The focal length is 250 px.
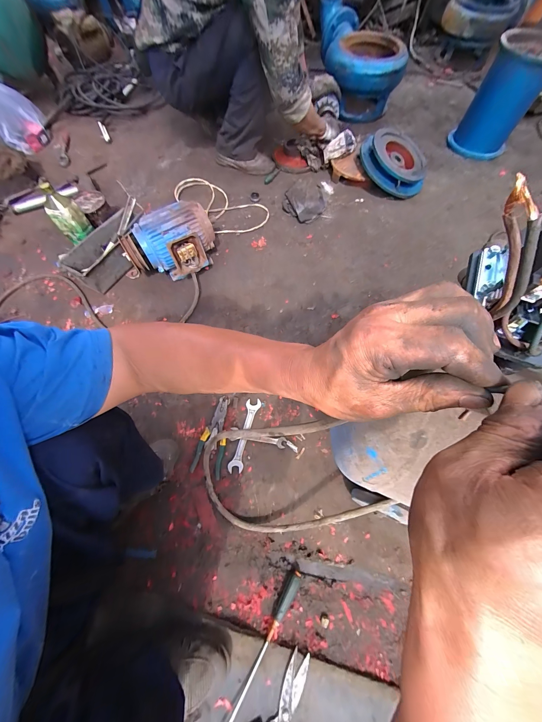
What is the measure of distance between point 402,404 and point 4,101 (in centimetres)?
210.8

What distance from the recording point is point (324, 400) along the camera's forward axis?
0.587 feet

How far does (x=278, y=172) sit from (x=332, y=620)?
148.5cm

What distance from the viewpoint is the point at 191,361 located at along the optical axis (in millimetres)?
271

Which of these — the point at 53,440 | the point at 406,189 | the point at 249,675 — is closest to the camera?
the point at 53,440

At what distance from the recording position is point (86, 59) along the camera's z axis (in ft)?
4.96

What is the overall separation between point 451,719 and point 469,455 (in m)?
0.10

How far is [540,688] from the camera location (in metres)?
0.10

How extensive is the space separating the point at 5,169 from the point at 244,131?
1.04 metres

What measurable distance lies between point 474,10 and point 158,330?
2594mm

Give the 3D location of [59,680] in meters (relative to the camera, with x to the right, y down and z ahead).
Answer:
(-0.240, 0.363, 0.285)

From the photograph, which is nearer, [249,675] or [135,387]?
[135,387]

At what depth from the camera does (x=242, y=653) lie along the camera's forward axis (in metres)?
0.47

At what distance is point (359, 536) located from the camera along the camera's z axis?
57.5 centimetres

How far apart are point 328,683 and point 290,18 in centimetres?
158.5

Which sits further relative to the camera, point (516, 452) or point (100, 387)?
point (100, 387)

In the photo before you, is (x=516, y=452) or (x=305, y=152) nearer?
(x=516, y=452)

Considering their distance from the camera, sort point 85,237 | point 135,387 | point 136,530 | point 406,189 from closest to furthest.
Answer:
point 135,387, point 136,530, point 85,237, point 406,189

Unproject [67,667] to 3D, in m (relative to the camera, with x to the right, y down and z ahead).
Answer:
(-0.244, 0.368, 0.302)

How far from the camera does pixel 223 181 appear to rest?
108.5cm

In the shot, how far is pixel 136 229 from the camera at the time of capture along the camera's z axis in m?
0.78

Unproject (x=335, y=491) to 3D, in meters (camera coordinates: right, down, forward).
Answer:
(0.156, 0.315, 0.606)

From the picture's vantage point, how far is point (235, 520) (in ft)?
1.90
